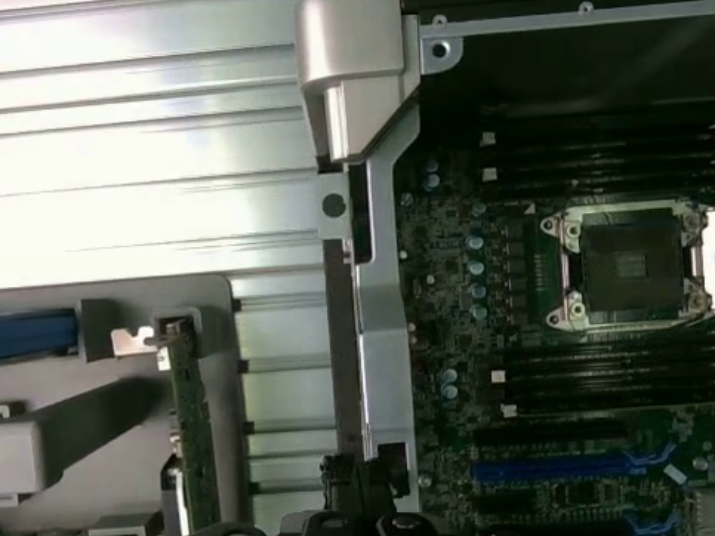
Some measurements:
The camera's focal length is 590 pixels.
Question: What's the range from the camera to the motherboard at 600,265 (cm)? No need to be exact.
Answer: 34 centimeters, roughly.

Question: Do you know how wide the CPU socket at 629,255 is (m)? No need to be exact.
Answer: Approximately 0.08 meters.

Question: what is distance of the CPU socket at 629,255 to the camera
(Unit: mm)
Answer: 342 millimeters from the camera.

